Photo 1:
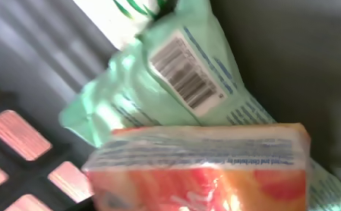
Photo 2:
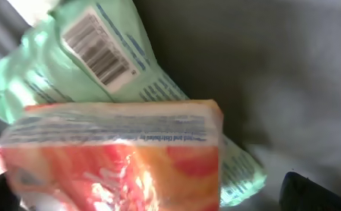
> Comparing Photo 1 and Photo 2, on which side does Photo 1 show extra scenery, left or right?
left
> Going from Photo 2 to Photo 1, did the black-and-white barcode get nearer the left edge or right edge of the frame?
right edge
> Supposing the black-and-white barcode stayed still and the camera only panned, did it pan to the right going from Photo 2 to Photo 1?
no
